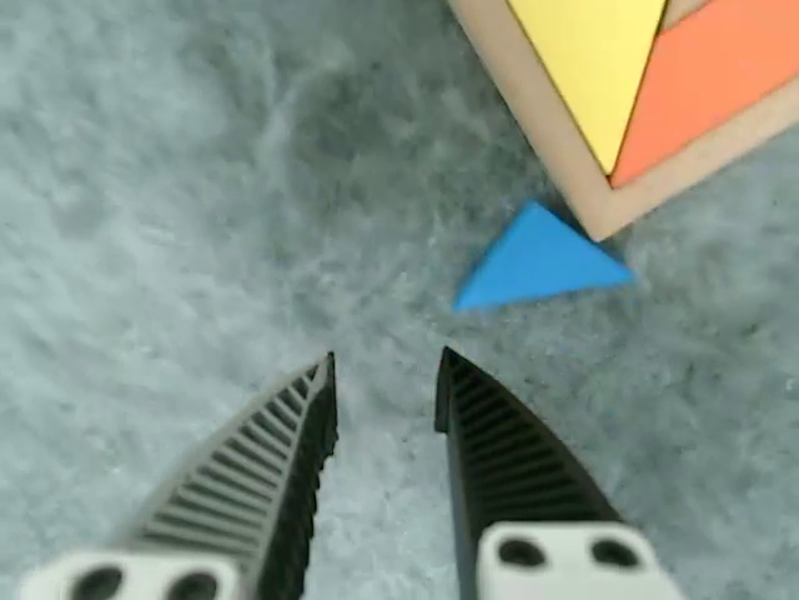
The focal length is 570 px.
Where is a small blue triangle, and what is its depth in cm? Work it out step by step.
Position in the image: (537, 261)
Endpoints: (527, 203), (544, 296)
Span in pixels = √((544 - 527)² + (296 - 203)²) = 95 px
True span ≈ 2.4 cm
Depth = focal length × true span / span in pixels = 570 × 2.4 / 95 = 14.4 cm
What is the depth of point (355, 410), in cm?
16.6
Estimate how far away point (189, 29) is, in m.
0.134
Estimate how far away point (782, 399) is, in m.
0.162
